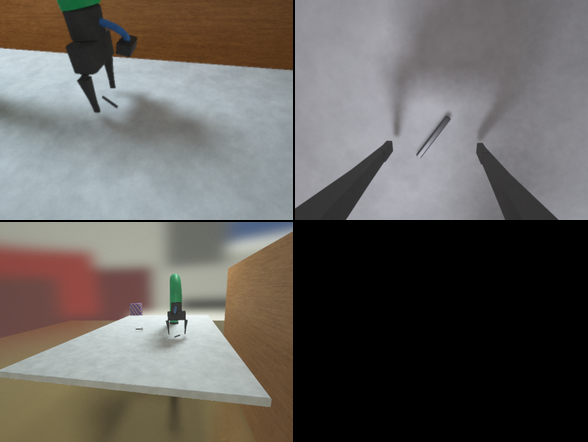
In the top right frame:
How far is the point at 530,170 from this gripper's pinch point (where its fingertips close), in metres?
0.139

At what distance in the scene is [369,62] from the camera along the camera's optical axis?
5.74 inches

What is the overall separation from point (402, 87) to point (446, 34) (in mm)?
80

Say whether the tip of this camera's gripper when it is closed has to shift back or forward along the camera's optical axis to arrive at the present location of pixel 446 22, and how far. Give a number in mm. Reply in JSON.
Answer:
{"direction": "back", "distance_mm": 18}

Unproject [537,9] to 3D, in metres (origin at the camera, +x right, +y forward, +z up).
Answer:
(0.099, 0.127, 0.105)

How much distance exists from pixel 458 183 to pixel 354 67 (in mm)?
209

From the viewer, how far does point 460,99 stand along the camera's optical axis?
0.151 m

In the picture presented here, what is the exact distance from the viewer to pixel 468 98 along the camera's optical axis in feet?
0.494

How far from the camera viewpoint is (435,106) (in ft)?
0.507

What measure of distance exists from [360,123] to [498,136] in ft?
0.605

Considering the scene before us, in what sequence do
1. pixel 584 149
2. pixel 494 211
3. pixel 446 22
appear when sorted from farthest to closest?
pixel 494 211
pixel 584 149
pixel 446 22

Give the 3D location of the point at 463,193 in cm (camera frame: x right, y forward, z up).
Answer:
(3.3, 18.3, -12.5)

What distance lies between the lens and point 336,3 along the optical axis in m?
0.133

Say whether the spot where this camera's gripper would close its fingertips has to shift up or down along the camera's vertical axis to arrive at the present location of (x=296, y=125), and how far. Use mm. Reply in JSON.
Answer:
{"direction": "up", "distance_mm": 24}

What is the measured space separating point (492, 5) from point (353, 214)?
35.5 centimetres

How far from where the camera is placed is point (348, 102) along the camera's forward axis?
158 mm

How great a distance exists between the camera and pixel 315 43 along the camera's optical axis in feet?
0.470

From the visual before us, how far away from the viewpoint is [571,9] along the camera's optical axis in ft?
0.412

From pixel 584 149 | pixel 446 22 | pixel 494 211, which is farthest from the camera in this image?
pixel 494 211

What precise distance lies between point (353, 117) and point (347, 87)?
3.9 cm

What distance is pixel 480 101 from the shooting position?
151mm

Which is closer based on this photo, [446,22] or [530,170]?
[446,22]

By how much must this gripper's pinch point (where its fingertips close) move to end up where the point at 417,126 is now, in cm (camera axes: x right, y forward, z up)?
(-2.3, 1.1, 2.4)

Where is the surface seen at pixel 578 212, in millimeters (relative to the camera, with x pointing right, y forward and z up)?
(205, 182, -153)

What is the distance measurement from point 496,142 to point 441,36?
0.484 ft

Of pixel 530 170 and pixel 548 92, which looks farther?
pixel 530 170
